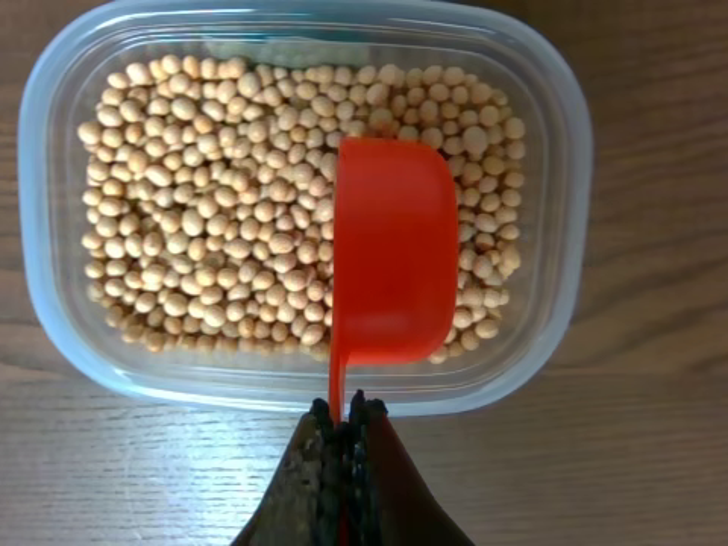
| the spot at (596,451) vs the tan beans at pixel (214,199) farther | the spot at (596,451) |
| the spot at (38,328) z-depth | 21.0 cm |
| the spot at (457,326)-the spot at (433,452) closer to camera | the spot at (457,326) |
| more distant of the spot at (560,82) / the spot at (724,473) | the spot at (724,473) |
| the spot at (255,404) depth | 15.2 cm |
